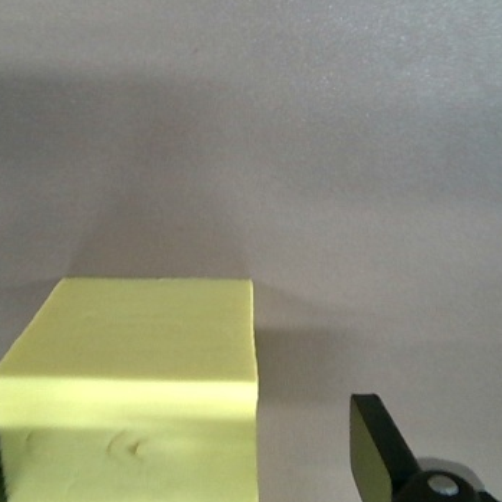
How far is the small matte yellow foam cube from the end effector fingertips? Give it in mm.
47 millimetres.
